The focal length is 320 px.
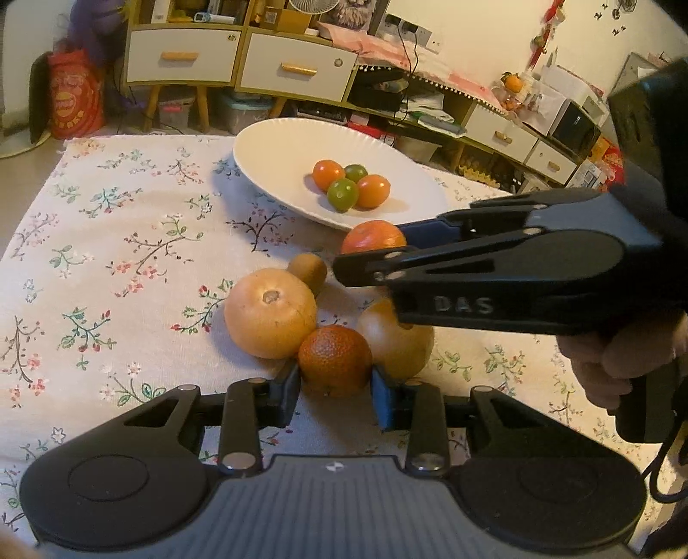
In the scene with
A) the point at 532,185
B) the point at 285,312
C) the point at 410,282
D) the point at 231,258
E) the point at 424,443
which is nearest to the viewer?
the point at 424,443

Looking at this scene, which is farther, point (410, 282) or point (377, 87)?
point (377, 87)

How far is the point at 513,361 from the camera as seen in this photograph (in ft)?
0.775

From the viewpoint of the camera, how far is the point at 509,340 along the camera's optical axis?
25.1cm

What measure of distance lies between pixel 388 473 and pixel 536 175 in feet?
6.391

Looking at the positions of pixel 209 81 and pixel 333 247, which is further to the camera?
pixel 209 81

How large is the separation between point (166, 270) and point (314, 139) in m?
0.230

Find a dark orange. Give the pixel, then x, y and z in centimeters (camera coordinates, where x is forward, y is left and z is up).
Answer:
[335, 360], at (13.9, 0.0, -2.9)

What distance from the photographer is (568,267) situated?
0.070 meters

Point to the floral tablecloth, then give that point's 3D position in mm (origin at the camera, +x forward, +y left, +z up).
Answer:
[108, 241], at (191, 167, 39)

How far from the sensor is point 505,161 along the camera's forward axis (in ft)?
4.781

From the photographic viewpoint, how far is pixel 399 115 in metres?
1.066

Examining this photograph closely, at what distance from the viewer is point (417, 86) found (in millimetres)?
1031

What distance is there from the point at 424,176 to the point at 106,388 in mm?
348

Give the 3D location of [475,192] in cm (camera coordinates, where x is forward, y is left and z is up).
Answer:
(45.7, -22.5, 16.2)

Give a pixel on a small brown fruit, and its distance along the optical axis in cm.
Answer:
[308, 269], 20.6 cm

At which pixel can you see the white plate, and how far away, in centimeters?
(275,151), 29.7 centimeters

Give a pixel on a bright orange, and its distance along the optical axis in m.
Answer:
(372, 236), 0.174 m

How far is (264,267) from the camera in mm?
228

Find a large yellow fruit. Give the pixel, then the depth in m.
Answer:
(269,313), 0.157 m

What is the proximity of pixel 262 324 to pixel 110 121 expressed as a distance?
1296mm

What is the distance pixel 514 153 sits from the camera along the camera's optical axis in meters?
1.306

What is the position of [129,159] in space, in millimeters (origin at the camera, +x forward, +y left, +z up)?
(260, 211, 139)
